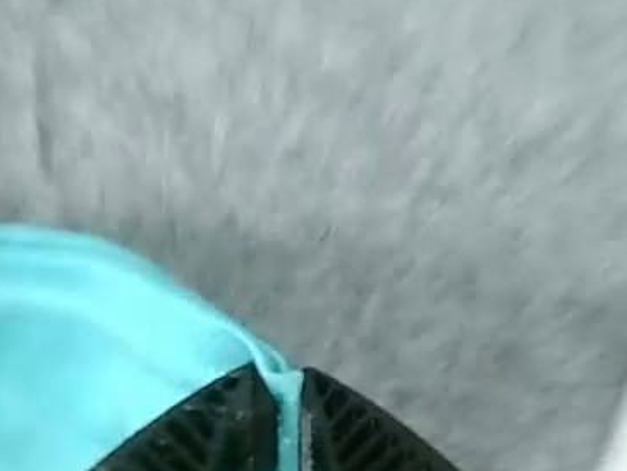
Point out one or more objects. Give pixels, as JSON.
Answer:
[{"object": "teal shirt", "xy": [14, 401]}]

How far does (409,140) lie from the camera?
183 mm

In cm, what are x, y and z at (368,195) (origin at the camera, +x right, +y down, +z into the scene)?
(1.3, -0.9, 18.5)

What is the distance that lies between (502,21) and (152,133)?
0.084 m

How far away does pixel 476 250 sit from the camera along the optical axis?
0.613ft

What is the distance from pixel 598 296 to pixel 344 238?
6.4 cm

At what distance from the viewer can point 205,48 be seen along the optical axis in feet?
0.589

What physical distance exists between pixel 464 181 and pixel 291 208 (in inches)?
1.63

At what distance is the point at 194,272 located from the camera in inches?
7.37

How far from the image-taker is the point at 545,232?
0.186 meters

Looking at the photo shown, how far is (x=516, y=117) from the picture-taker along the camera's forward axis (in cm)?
18.2

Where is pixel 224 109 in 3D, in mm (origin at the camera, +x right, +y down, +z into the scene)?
(-20, -29, 182)

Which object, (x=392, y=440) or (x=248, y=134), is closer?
(x=392, y=440)

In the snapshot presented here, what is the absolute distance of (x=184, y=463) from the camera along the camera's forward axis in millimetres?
105

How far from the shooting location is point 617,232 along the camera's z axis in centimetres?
18.7

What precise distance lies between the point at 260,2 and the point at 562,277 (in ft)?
0.314

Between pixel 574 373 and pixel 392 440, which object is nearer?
pixel 392 440
